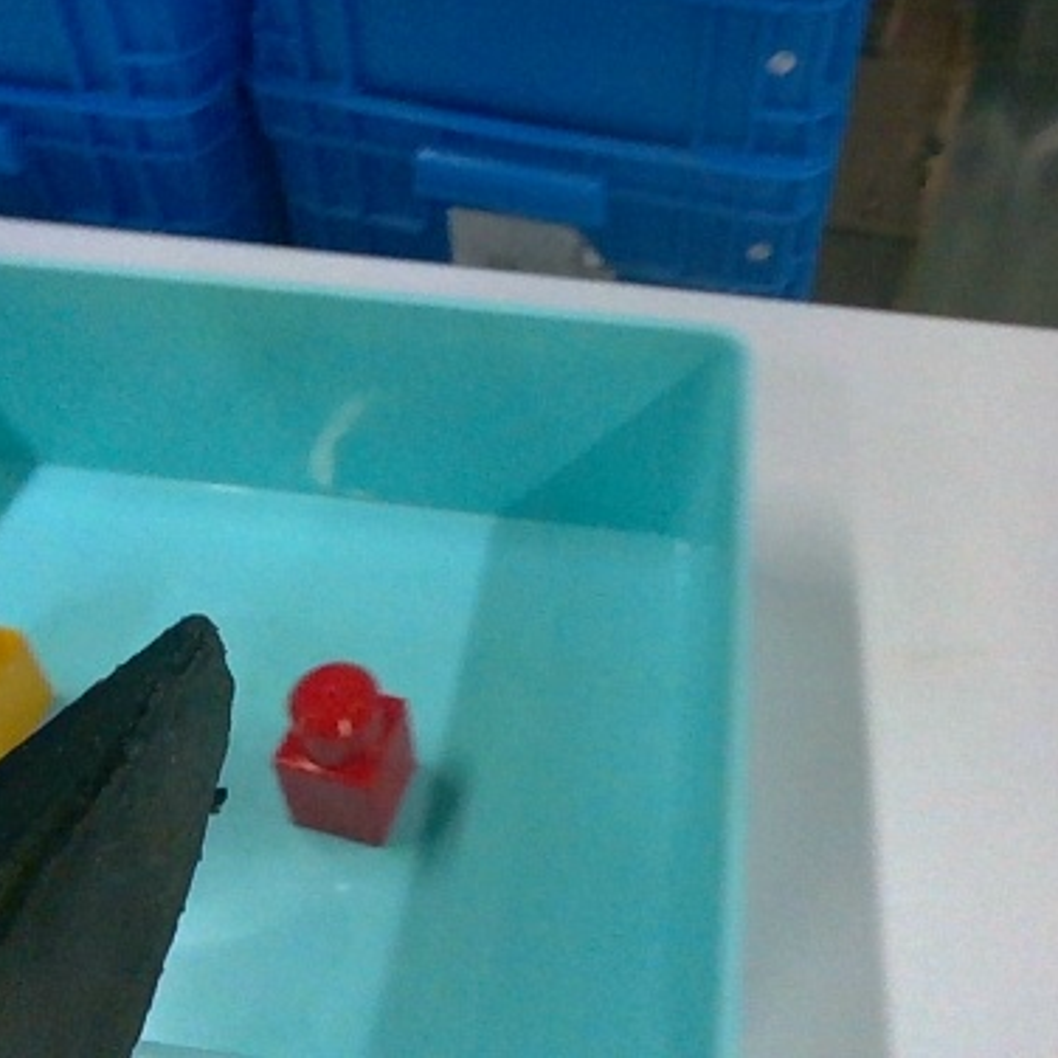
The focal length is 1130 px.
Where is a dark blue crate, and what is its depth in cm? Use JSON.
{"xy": [378, 173], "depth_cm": 62.7}
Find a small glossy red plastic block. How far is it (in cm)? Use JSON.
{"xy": [347, 761], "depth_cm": 32.0}
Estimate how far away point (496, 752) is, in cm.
36.8
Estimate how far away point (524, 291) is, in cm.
56.1
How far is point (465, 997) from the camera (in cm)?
31.3
